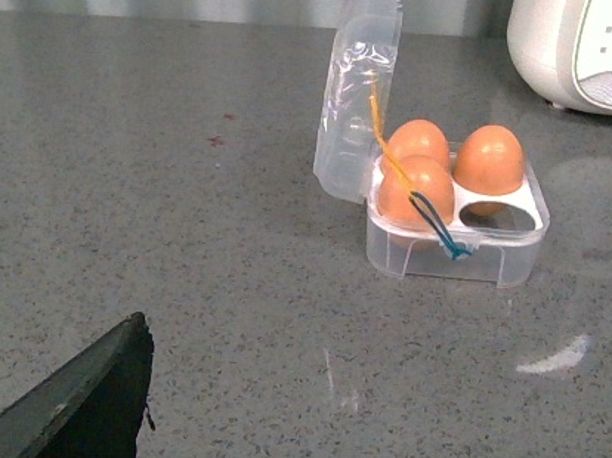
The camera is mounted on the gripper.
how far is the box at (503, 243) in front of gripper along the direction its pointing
About 18.2 centimetres

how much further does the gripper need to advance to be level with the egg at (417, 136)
About 24.5 centimetres

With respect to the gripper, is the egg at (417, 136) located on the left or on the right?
Right

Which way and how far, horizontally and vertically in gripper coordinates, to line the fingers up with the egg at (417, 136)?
Right: 3.7 centimetres, down: 6.6 centimetres

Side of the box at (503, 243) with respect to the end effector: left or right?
Right

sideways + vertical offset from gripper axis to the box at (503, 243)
Right: 7.7 centimetres, down: 10.0 centimetres

